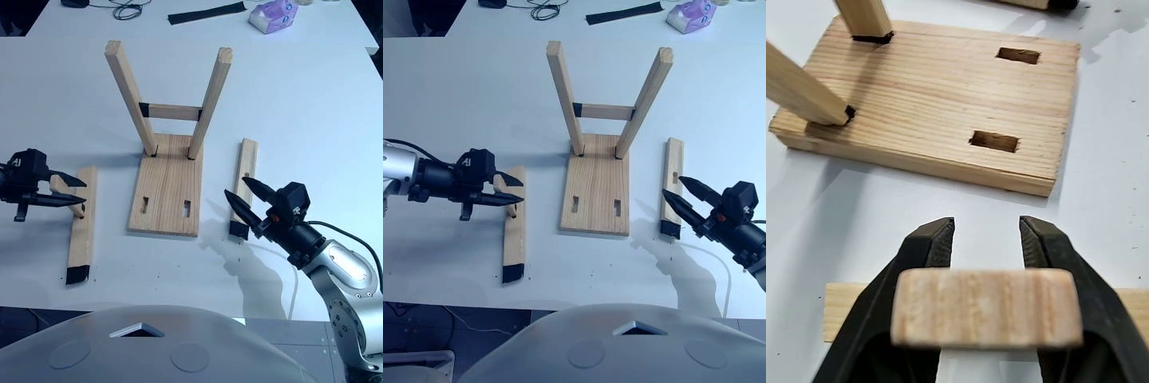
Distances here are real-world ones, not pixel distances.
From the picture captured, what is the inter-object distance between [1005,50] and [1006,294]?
22.8cm

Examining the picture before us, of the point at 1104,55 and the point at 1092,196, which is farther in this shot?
the point at 1104,55

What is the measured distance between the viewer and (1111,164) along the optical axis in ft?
0.602

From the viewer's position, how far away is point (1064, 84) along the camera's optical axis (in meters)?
0.197

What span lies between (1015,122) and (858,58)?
154 mm

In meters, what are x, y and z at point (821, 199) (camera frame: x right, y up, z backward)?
(-0.112, -0.008, -0.212)

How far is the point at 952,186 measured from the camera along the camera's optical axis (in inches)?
7.82

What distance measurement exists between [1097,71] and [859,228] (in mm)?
251

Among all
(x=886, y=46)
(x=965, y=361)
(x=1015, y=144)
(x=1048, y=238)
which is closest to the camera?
(x=1048, y=238)

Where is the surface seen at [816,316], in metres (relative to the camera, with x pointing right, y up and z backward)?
(-0.099, -0.089, -0.176)

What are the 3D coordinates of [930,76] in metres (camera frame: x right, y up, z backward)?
(-0.023, 0.097, -0.216)

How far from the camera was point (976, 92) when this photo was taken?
20.4 cm

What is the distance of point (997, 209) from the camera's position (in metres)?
0.186

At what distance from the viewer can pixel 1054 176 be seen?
0.168 metres

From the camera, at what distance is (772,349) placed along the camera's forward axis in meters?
0.171

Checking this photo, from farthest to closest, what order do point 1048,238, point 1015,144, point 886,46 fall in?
1. point 886,46
2. point 1015,144
3. point 1048,238

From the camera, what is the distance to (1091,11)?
0.253 metres

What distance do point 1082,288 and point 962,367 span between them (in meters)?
0.126

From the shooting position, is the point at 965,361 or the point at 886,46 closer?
the point at 965,361

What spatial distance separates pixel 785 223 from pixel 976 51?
0.217 metres

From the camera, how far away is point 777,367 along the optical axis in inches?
6.54

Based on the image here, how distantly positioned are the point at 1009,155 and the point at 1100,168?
0.247 ft

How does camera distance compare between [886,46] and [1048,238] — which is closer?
[1048,238]
